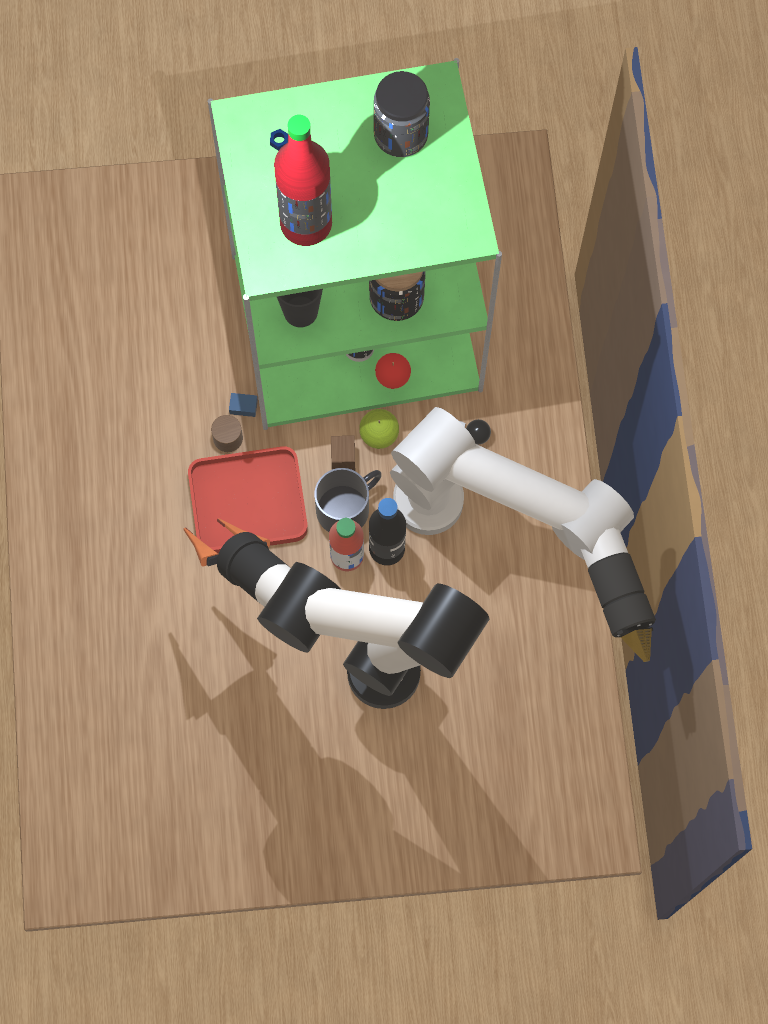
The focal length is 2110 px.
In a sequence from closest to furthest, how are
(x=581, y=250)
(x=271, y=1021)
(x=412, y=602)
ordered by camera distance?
(x=412, y=602) < (x=271, y=1021) < (x=581, y=250)

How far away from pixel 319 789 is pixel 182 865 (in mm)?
248

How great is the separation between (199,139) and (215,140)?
1.285 metres

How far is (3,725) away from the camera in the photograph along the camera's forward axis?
412.2 cm

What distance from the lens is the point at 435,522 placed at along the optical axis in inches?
137.37

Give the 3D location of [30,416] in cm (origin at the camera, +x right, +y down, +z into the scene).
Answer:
(-59.8, -16.2, 357.8)

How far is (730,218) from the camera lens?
14.588 feet

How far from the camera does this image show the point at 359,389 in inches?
140.79

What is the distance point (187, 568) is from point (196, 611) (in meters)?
0.075

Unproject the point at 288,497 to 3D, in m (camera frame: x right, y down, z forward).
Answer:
(-0.160, -0.024, 3.534)

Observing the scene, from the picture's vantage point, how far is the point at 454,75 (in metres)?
3.139

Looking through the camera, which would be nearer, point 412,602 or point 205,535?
point 412,602

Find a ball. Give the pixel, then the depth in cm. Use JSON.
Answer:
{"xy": [479, 431], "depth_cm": 352.9}

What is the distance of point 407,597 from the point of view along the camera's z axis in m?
3.488

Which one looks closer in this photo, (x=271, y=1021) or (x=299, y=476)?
(x=299, y=476)

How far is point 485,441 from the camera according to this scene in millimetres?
3543

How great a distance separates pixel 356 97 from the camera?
3127 mm

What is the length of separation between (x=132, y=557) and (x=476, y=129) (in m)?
1.472
